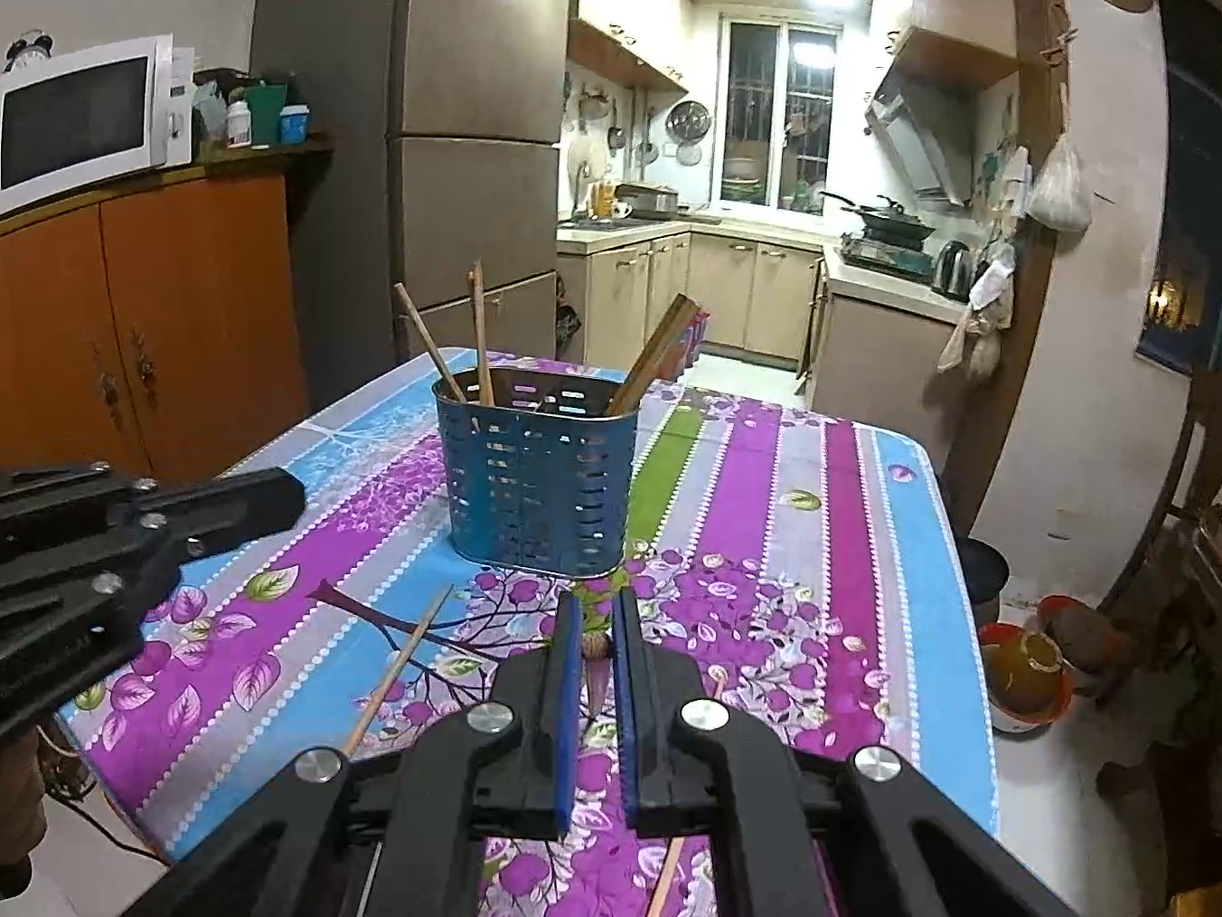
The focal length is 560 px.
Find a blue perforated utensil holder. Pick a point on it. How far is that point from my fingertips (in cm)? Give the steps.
Where the fingertips would meet: at (602, 629), depth: about 12.9 cm
Blue perforated utensil holder: at (540, 468), depth: about 38.7 cm
Forward = object depth - fingertip depth = 38.7 - 12.9 = 25.8 cm
Right of the fingertips: about -4.1 cm
Down from the fingertips: about -4.1 cm
Straight-line distance = sqrt(forward^2 + right^2 + down^2) = sqrt(25.8^2 + (-4.1)^2 + (-4.1)^2) = 26.4 cm
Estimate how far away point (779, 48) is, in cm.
262.2
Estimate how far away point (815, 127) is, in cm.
285.9
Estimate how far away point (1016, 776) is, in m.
0.885
